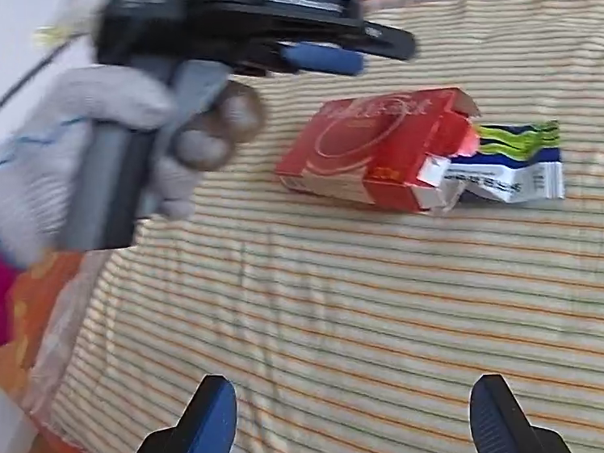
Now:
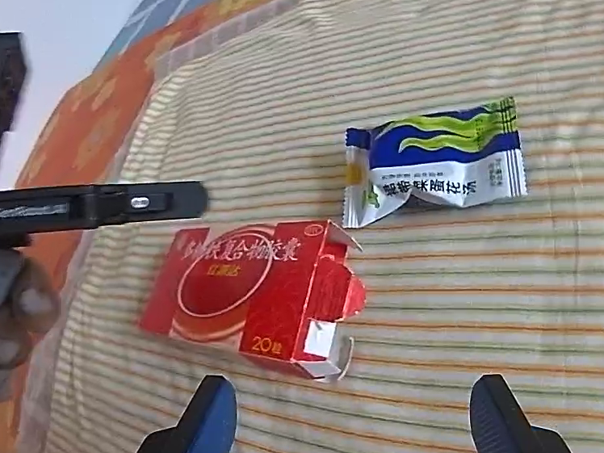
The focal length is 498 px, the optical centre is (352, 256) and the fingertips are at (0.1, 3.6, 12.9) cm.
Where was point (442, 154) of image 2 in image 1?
[494, 158]
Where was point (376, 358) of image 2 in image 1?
[416, 322]
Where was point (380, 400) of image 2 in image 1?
[415, 357]
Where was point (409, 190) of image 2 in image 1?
[464, 183]
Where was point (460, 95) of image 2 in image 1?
[513, 115]
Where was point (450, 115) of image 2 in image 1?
[503, 129]
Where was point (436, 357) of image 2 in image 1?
[469, 326]
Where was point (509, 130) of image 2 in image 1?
[553, 146]
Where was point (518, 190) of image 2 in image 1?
[557, 194]
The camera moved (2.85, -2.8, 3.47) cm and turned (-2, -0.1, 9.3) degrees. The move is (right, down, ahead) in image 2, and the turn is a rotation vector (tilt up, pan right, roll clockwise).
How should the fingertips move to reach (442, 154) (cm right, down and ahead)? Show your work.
Match in image 1: (494, 158)
Lens distortion: too large to triangulate
Estimated depth ≈ 25.1 cm
Right of the camera ≈ 4.6 cm
Down from the camera ≈ -5.3 cm
From the fingertips = (right, down, depth) - fingertips = (4.6, -5.3, 25.1) - (0.1, 3.6, 12.9) = (4.5, -8.9, 12.2) cm
Is that point where the fingertips would close? no
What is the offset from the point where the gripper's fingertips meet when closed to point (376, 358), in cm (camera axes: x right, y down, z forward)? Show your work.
Match in image 1: (416, 322)
Lens distortion: small
Without the rotation = (416, 322) rotated by (2, 0.1, -9.3) degrees = (425, 293)
Shift in y = 293 - 358 = -65 px
Pixels from centre = 293 - 256 = 37 px
Depth = (focal length * move down - pixels from centre * move ahead) / shift = (498 * (-2.8) - 37 * 3.47) / (-65) = (-1394.4 - 128.39) / (-65) = -1522.79 / (-65) = 23.4 cm
Right of the camera = (x - centre x) * depth / focal length = (376 - 352) * 23.4 / 498 = 1.1 cm
Down from the camera = (y - centre y) * depth / focal length = (358 - 256) * 23.4 / 498 = 4.8 cm
From the fingertips = (right, down, depth) - fingertips = (1.1, 4.8, 23.4) - (0.1, 3.6, 12.9) = (1.0, 1.2, 10.5) cm
Is that point where the fingertips would close? no
